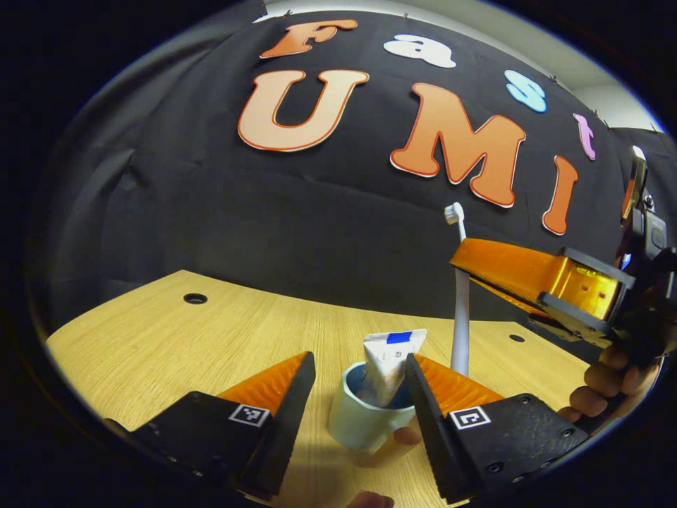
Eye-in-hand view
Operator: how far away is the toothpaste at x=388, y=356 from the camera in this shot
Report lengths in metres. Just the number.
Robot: 0.134
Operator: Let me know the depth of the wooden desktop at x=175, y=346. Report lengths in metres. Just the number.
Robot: 0.234
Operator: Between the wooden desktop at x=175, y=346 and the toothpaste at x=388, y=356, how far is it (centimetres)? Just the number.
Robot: 29.6
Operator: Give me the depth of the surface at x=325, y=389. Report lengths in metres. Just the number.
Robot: 0.239
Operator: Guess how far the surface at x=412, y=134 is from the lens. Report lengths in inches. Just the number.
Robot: 17.7
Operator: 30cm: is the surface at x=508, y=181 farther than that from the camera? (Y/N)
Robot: Y
